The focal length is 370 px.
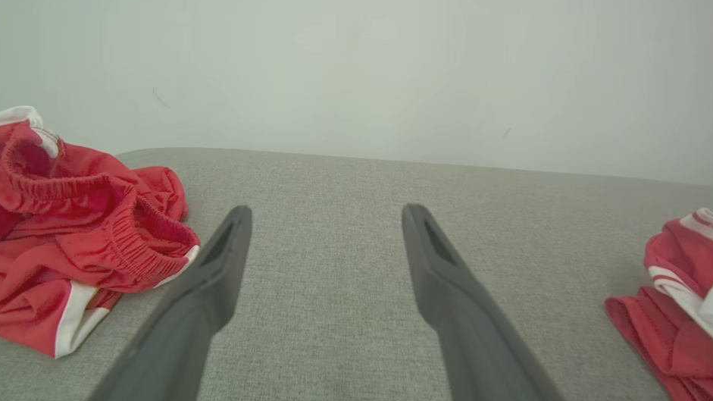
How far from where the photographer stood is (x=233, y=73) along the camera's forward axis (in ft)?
1.858

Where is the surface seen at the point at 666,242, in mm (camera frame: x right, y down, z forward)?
(207, 29, 257)

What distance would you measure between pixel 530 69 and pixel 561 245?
0.364 meters

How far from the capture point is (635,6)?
1.797ft

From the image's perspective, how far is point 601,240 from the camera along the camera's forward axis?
13.16 inches

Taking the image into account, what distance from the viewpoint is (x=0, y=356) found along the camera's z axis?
0.625 ft

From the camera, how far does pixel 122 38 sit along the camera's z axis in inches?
21.08

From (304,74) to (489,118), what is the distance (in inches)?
12.03

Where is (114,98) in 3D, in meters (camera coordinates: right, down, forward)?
(-0.405, -0.171, 0.575)

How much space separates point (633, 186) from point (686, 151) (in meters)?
0.298

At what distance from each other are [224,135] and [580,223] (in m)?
0.517

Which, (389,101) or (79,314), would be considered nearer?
(79,314)

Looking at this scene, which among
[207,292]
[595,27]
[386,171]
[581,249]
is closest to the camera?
[207,292]

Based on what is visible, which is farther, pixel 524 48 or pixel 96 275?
pixel 524 48

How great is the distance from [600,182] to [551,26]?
248mm

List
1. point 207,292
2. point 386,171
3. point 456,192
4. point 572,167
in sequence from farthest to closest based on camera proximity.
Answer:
point 572,167, point 386,171, point 456,192, point 207,292

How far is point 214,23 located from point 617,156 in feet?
2.265

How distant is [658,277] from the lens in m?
0.239

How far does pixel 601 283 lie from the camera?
11.18 inches

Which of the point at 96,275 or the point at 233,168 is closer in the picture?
the point at 96,275

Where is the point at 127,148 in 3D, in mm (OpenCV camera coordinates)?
(-405, -94, 613)

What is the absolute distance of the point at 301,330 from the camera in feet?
0.733

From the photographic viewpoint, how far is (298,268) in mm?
266
